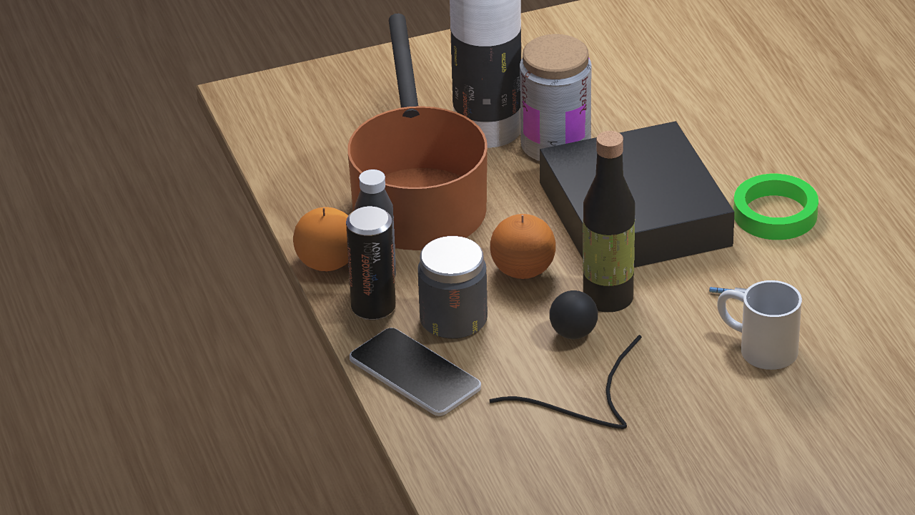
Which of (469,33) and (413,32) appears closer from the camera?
(469,33)

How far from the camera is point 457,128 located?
11.886 ft

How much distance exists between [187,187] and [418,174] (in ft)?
5.10

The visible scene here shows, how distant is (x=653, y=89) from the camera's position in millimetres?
3806

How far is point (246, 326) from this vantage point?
4.86 m

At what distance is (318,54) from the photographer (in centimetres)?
547.8

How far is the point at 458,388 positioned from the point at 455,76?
1.653 feet

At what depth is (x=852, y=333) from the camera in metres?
3.41

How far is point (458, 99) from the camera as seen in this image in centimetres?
369.2

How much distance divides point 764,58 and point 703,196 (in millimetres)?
387

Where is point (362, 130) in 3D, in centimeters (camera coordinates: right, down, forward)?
(-11.6, -15.6, 360.0)

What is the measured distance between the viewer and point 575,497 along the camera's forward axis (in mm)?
3204

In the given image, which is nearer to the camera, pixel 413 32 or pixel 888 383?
pixel 888 383

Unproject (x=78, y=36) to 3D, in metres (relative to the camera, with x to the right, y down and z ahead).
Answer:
(-0.716, -0.417, 5.542)

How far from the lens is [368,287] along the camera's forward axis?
341.5 cm

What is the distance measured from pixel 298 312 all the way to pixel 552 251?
1.46 metres

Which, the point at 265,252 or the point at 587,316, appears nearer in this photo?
the point at 587,316
